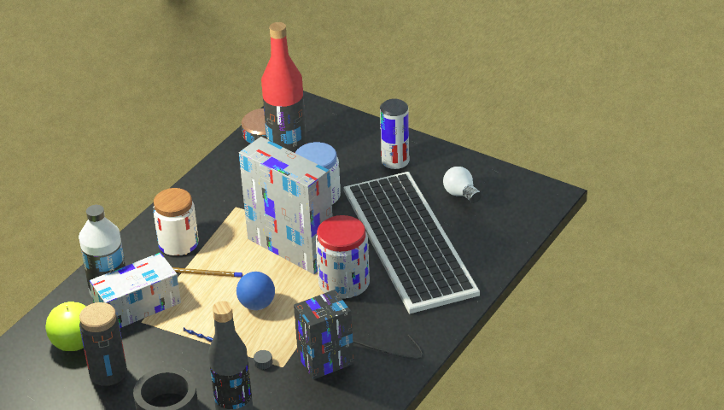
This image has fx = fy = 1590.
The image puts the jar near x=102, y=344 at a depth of 2.56 metres.
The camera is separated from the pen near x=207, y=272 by 2.82 metres.
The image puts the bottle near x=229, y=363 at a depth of 2.45 metres.
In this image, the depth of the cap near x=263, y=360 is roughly 2.64 metres.
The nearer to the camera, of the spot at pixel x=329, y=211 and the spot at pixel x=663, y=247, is the spot at pixel x=329, y=211.
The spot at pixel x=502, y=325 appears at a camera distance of 3.76 metres.
